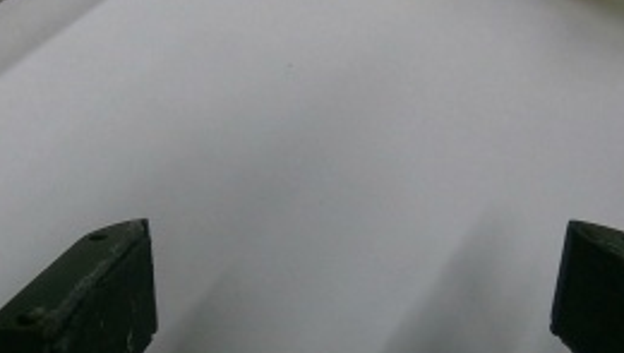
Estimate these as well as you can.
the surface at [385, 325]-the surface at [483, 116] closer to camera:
the surface at [385, 325]
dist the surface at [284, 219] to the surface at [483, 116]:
66 mm
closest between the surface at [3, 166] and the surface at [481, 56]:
the surface at [3, 166]
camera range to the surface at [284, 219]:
132 mm
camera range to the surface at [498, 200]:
140 mm
